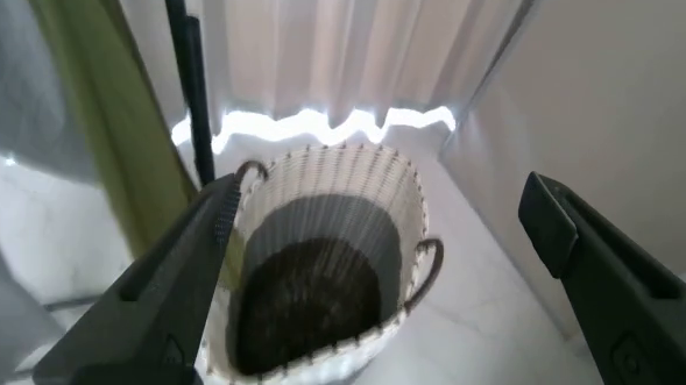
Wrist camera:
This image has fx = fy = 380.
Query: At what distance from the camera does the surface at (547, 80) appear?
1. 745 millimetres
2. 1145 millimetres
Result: 2
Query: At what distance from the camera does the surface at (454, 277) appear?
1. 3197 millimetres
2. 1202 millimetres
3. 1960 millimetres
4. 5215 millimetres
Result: 2
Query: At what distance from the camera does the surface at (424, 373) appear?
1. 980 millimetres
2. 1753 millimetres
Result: 1
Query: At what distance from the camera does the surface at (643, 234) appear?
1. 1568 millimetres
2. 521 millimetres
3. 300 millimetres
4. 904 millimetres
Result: 4
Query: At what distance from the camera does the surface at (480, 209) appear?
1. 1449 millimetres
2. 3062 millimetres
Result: 1
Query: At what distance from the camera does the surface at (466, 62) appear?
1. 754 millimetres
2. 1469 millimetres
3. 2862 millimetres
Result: 2
